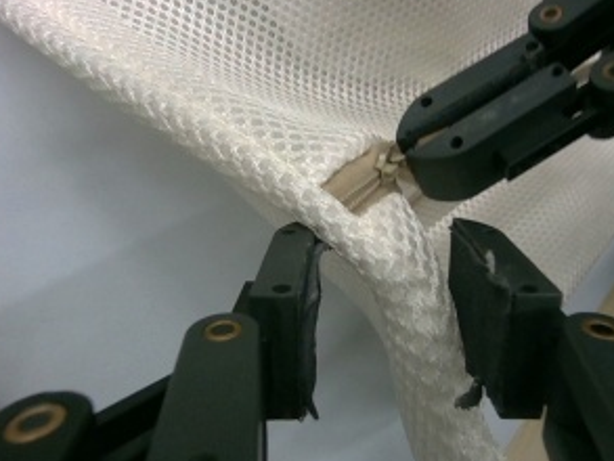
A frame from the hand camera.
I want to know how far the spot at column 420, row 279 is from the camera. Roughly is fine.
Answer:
3 in
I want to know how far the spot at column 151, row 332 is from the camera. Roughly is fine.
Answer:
6 in
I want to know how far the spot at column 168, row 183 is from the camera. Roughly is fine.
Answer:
7 in
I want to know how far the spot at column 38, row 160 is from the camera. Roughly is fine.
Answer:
6 in
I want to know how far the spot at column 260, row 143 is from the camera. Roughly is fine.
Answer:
4 in
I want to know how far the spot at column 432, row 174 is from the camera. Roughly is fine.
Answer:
4 in
